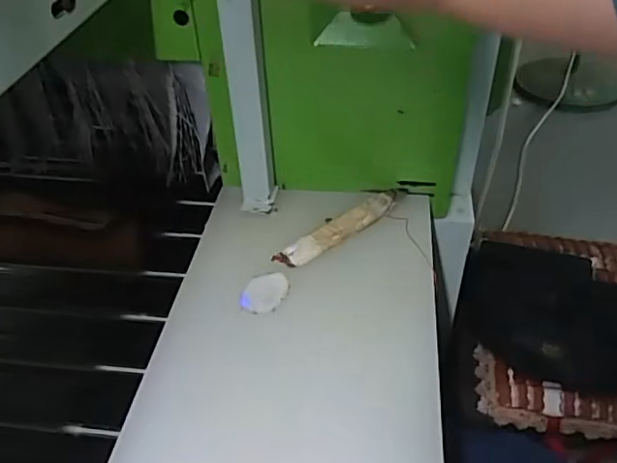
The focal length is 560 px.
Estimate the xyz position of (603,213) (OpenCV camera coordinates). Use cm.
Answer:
(79.7, -4.8, 151.3)

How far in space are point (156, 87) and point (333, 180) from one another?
8.69 inches

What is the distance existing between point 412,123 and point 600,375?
0.370m

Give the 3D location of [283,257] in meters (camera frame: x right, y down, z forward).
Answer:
(-0.025, 0.025, 0.550)

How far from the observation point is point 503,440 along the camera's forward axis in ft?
2.008

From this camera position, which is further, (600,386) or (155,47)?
(600,386)

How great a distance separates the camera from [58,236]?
63.2 cm

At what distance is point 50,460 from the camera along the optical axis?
2.212 feet

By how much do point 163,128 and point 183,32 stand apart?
0.126m

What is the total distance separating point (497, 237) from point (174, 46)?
0.583 metres

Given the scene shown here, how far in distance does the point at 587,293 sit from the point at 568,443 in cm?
19.2

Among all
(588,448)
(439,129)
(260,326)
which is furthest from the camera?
(588,448)

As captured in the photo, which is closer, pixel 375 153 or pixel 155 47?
pixel 155 47

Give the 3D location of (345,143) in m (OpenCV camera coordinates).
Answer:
(0.041, -0.098, 0.624)

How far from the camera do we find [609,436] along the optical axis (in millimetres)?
665

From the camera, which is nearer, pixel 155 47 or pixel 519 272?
pixel 155 47

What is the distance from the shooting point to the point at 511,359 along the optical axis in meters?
0.686

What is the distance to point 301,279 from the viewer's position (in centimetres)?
53.0

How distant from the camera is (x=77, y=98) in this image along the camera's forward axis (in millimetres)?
606

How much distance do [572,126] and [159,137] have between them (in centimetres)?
114.9

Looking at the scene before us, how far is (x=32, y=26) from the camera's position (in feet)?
1.131

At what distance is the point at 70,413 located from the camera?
2.400 feet

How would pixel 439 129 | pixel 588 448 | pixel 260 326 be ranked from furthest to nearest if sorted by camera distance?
pixel 588 448, pixel 439 129, pixel 260 326
